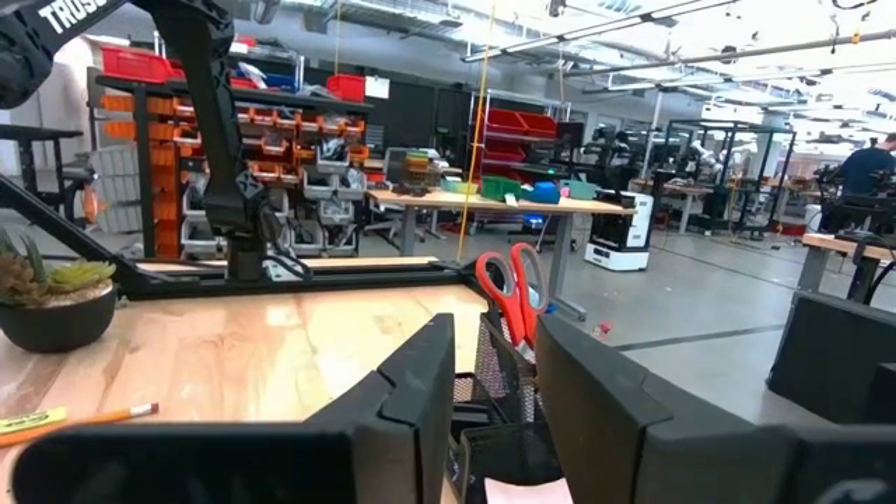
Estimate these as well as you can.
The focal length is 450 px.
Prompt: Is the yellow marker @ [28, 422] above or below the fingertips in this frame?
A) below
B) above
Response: A)

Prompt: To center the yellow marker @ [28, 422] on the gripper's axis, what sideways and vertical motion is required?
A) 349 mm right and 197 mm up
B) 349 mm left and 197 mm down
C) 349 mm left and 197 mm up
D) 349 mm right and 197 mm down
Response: B)

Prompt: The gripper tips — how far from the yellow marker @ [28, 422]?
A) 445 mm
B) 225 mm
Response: A)

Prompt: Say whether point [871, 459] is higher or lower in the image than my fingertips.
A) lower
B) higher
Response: A)

